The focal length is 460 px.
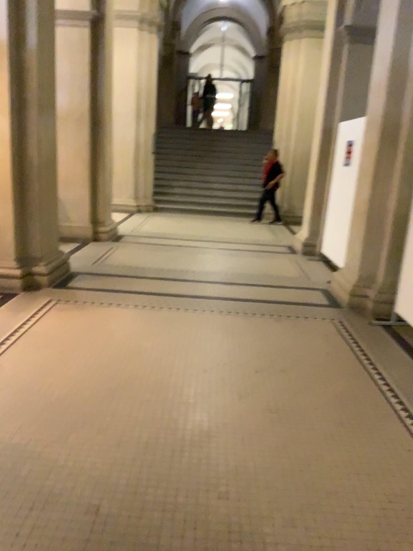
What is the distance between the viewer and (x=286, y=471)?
218 centimetres

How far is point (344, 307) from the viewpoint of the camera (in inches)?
186

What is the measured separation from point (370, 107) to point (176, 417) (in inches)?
133

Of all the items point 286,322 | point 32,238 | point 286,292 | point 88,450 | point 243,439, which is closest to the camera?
point 88,450

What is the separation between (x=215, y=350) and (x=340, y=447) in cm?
130

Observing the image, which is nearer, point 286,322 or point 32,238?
point 286,322

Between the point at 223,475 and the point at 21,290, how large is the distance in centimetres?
314

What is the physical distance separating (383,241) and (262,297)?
1.32 m

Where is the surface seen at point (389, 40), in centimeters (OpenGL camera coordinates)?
(167, 208, -420)

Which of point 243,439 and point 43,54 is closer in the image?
point 243,439

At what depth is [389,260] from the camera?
15.0 feet

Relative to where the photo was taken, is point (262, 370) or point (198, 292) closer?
point (262, 370)

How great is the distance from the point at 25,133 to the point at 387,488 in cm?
411

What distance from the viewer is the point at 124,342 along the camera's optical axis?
3.53 m

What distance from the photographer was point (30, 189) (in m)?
4.50

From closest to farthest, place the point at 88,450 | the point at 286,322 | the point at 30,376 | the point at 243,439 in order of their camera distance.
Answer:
1. the point at 88,450
2. the point at 243,439
3. the point at 30,376
4. the point at 286,322

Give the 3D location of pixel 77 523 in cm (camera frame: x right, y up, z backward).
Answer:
(-50, -98, -179)

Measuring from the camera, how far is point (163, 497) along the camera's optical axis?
1953 mm

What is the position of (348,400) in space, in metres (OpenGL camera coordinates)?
(0.89, -0.81, -2.86)

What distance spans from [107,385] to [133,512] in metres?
1.07

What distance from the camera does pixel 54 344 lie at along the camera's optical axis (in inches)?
133

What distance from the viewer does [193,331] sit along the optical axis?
3854 mm

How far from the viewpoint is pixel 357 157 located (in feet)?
14.8
